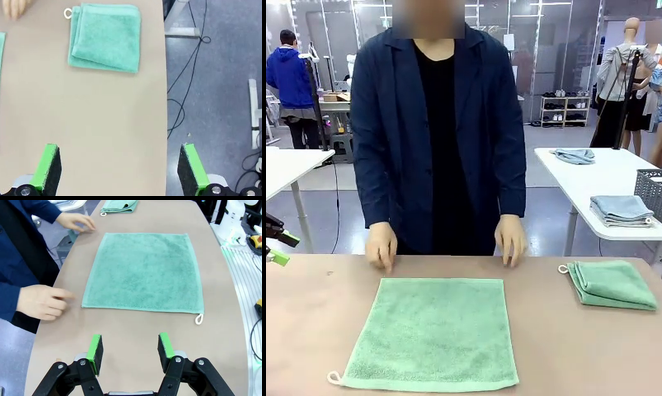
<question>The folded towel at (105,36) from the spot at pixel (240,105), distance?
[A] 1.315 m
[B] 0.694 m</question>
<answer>A</answer>
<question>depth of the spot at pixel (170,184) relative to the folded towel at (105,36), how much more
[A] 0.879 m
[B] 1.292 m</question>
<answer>A</answer>
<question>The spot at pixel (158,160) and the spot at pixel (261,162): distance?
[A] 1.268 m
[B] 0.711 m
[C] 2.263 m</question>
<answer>A</answer>
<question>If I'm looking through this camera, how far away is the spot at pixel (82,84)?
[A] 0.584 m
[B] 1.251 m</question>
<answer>A</answer>
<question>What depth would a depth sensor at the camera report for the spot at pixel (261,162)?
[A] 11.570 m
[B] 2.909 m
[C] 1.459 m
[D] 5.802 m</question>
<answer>C</answer>
